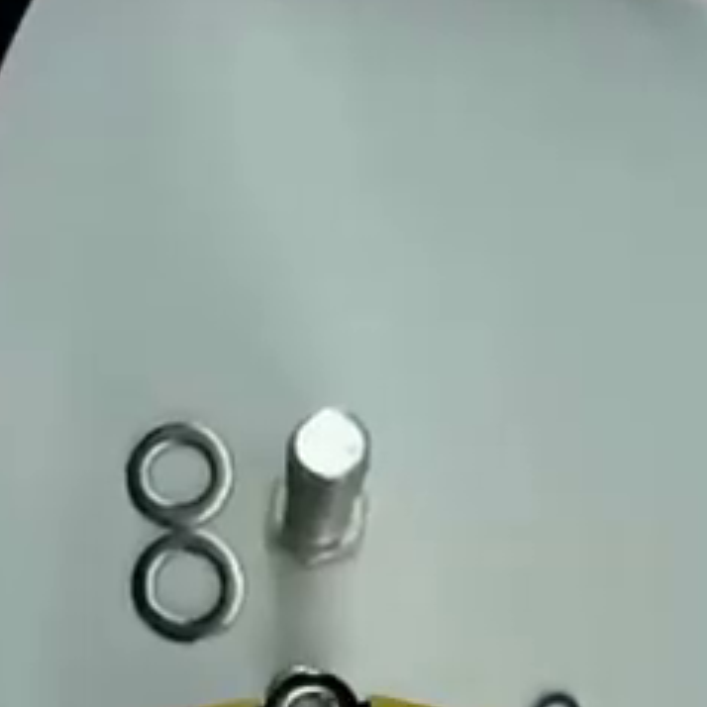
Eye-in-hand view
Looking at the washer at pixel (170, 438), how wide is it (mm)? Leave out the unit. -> 37
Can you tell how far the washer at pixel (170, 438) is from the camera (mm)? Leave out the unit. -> 215
